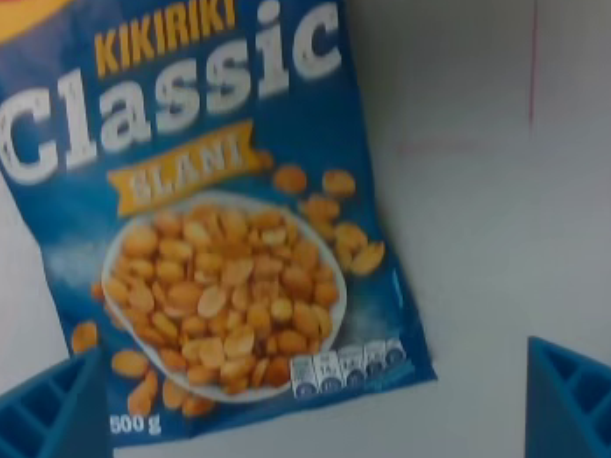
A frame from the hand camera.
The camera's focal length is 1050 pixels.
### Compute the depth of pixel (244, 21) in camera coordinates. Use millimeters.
339 mm

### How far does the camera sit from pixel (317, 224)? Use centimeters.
36.1 cm

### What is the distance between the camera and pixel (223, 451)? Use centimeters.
43.0 cm

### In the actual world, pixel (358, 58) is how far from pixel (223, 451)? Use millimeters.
169 mm

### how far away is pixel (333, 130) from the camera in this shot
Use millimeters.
348 mm

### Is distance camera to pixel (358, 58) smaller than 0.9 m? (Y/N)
Y

